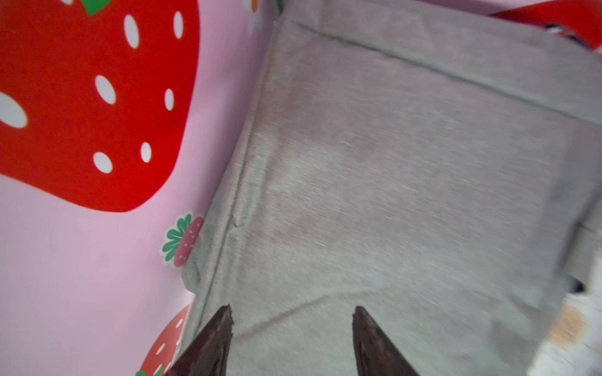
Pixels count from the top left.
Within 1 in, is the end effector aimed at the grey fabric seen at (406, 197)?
nope

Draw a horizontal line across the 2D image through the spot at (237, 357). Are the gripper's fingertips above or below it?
above

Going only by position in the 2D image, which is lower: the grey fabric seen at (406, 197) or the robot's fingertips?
the robot's fingertips

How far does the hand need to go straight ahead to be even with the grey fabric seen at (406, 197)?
8.6 cm

